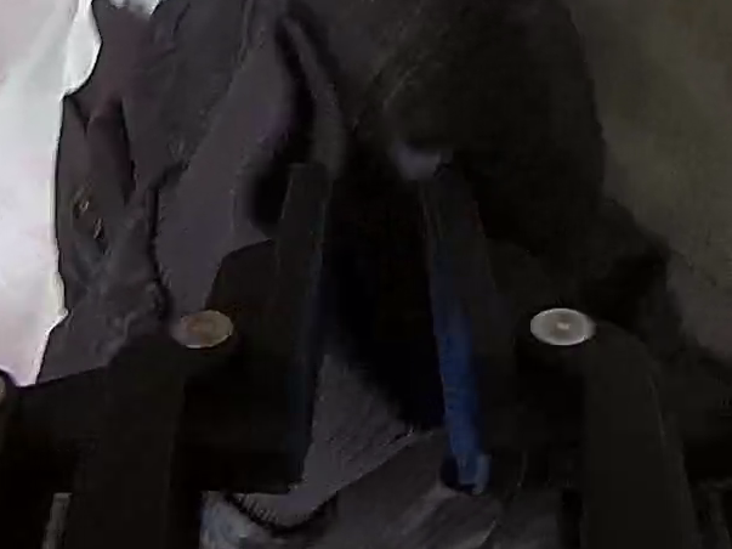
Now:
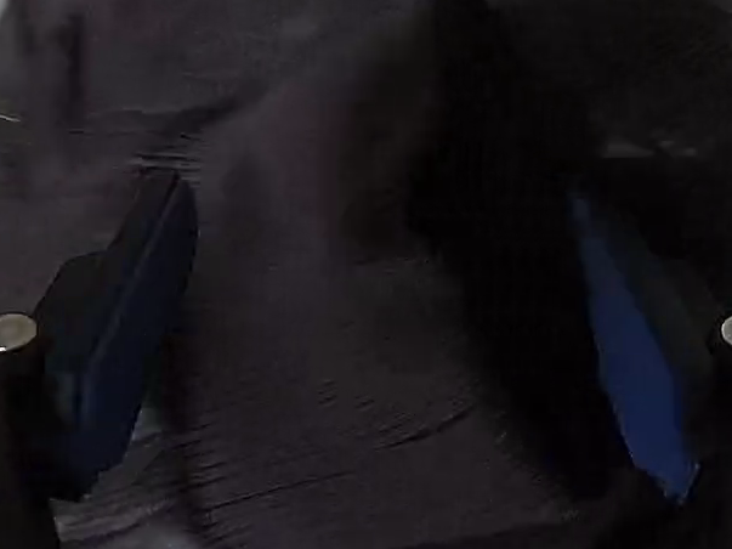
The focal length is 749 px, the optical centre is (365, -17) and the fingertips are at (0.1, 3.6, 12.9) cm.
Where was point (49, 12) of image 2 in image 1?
[97, 106]
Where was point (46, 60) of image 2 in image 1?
[94, 149]
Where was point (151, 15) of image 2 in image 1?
[159, 86]
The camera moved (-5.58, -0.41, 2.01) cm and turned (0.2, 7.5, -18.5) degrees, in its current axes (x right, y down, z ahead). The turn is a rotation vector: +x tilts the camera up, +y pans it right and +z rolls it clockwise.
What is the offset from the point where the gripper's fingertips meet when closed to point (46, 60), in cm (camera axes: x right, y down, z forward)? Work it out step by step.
Match in image 1: (94, 149)
Lens distortion: large, but it mostly cancels out here
Without the rotation = (94, 149) rotated by (-0.2, -7.5, 18.5) degrees = (-64, 45)
Shift in x = -64 − 46 = -110 px
Pixels from centre = -64 − 365 = -429 px
Depth = (focal length × move right − pixels from centre × move ahead) ÷ shift = (749 × (-5.58) − (-429) × 2.01) ÷ (-110) = (-4179.42 − (-862.29)) ÷ (-110) = -3317.13 ÷ (-110) = 30.2 cm
Right of the camera ≈ -13.8 cm
Down from the camera ≈ 3.3 cm
Offset = (right, down, depth) − fingertips = (-13.8, 3.3, 30.2) − (0.1, 3.6, 12.9) = (-13.9, -0.3, 17.3) cm
Would closing now pinch that exact spot? no
